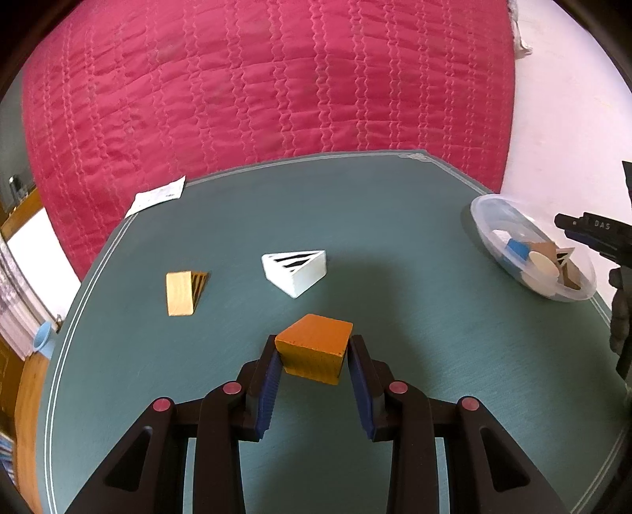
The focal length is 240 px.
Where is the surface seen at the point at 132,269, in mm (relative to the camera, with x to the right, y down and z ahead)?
(-258, -12, 268)

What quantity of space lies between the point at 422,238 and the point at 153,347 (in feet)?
1.036

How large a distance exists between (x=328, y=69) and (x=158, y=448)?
673mm

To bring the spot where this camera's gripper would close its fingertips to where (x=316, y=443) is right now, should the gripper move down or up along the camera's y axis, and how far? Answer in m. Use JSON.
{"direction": "down", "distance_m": 0.069}

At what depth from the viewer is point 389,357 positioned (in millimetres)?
170

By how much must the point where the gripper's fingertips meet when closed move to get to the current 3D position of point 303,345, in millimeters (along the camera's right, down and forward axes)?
(-6, -7, -34)

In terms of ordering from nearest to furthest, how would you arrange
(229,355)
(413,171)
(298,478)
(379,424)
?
(379,424) < (298,478) < (229,355) < (413,171)

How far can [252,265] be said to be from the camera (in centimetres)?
25.5

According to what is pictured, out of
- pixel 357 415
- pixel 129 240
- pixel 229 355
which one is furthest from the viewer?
pixel 129 240

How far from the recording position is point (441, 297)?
20.7cm

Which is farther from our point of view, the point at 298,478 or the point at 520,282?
the point at 520,282

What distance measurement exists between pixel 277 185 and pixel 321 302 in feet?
0.915

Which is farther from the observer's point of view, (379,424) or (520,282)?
(520,282)

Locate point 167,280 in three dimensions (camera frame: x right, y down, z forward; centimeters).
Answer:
(-14.8, 0.2, 20.7)

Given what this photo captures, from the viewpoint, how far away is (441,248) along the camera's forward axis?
260 millimetres

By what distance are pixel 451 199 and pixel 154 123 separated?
26.32 inches

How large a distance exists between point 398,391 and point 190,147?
630 mm

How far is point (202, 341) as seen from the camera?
18.8 cm

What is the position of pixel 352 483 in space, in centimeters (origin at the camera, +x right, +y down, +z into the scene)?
(2.1, 12.3, 10.7)

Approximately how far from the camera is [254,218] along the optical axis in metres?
0.329

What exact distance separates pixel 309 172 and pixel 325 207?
159 mm

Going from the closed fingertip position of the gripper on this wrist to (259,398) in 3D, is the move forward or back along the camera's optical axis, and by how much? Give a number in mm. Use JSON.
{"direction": "back", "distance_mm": 56}

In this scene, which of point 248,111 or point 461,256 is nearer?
point 461,256

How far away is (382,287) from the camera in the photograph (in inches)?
8.73

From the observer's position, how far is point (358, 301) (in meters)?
0.212

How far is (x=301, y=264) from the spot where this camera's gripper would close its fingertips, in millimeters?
89

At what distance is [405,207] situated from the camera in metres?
0.332
